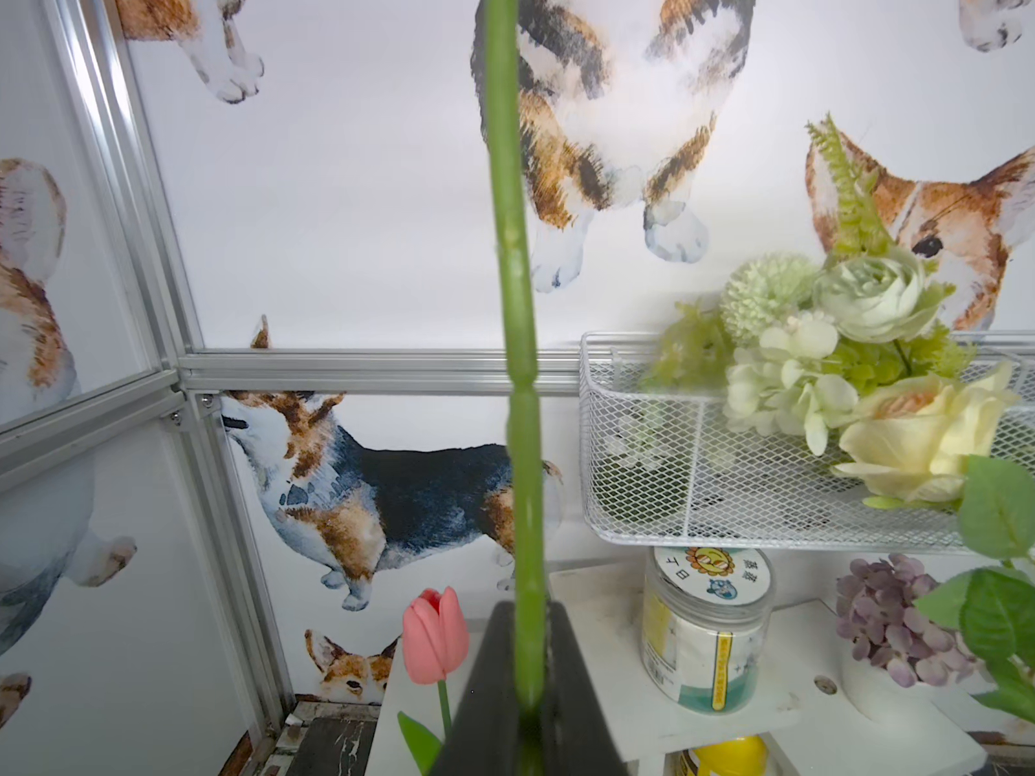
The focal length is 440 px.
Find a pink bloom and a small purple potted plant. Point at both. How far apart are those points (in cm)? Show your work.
Pink bloom: at (436, 634), depth: about 23.7 cm
Small purple potted plant: at (910, 650), depth: about 31.7 cm
Gap across the image: about 33.4 cm
Depth gap = 31.7 - 23.7 = 8.0 cm
Straight-line distance = sqrt(gap across the image^2 + depth gap^2) = sqrt(33.4^2 + 8.0^2) = 34.3 cm
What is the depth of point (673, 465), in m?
0.282
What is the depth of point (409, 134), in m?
0.358
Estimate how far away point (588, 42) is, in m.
0.331
